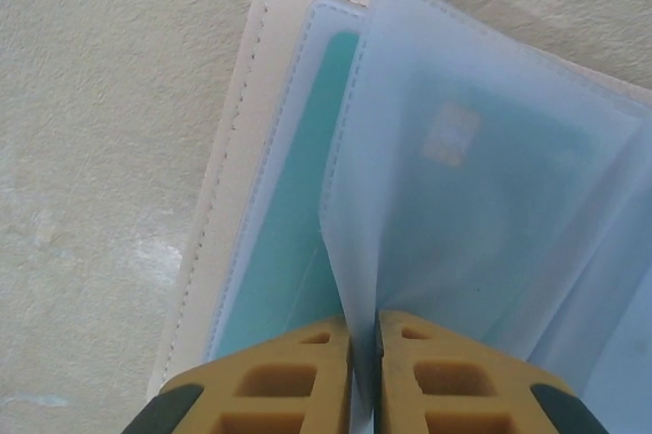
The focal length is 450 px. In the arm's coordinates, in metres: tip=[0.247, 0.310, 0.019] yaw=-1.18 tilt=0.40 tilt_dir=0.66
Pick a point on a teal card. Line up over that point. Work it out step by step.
Teal card: pixel (300, 210)
Where the gripper would land: (367, 334)
Error right in the image ≈ -0.014 m
Error up in the image ≈ 0.025 m
Image right, in the arm's axes = (cos(yaw), sin(yaw)) = (cos(-1.18), sin(-1.18)) = (0.381, -0.925)
Image up, in the arm's axes = (-sin(yaw), cos(yaw)) = (0.925, 0.381)
Move = error right · image right + error up · image up = -0.014 · (0.381, -0.925) + 0.025 · (0.925, 0.381) = (0.018, 0.022) m
Target = tip + move = (0.247, 0.310) + (0.018, 0.022) = (0.265, 0.332) m
Distance to move = √(0.018² + 0.022²) = 0.028 m
Lined up before moving (within 0.02 m)? 0.028 ≥ 0.02, so no
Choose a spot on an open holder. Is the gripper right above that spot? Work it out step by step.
Open holder: pixel (258, 84)
Where the gripper would land: (367, 334)
Error right in the image ≈ -0.024 m
Error up in the image ≈ 0.052 m
Image right, in the arm's axes = (cos(yaw), sin(yaw)) = (cos(-1.18), sin(-1.18)) = (0.381, -0.925)
Image up, in the arm's axes = (-sin(yaw), cos(yaw)) = (0.925, 0.381)
Move = error right · image right + error up · image up = -0.024 · (0.381, -0.925) + 0.052 · (0.925, 0.381) = (0.039, 0.042) m
Target = tip + move = (0.247, 0.310) + (0.039, 0.042) = (0.286, 0.352) m
Distance to move = √(0.039² + 0.042²) = 0.057 m
Lined up (within 0.02 m)? 0.057 ≥ 0.02, so no
